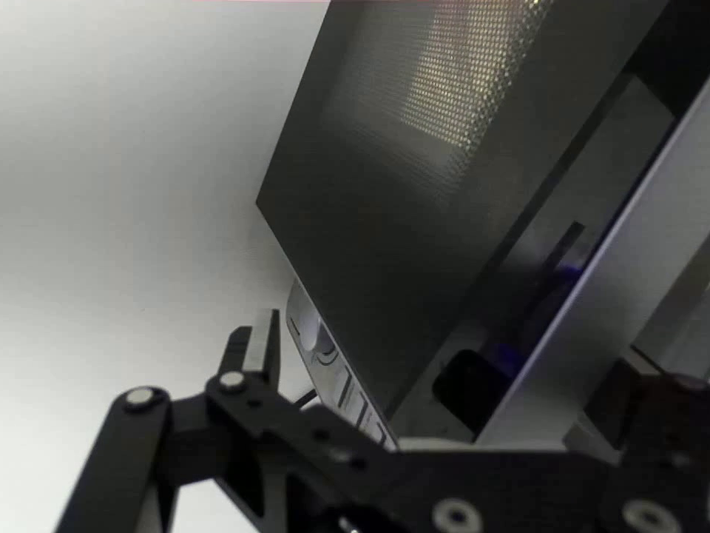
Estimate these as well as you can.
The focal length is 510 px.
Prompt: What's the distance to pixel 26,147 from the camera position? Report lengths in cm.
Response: 27.9

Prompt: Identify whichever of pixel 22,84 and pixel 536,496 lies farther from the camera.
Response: pixel 22,84

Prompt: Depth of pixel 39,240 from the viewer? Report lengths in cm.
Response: 30.3

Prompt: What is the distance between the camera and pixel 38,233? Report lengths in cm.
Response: 30.1

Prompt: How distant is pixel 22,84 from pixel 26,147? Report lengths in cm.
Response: 3.5

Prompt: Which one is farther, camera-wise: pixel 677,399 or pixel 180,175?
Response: pixel 180,175

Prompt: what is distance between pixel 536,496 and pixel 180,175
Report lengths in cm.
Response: 29.1

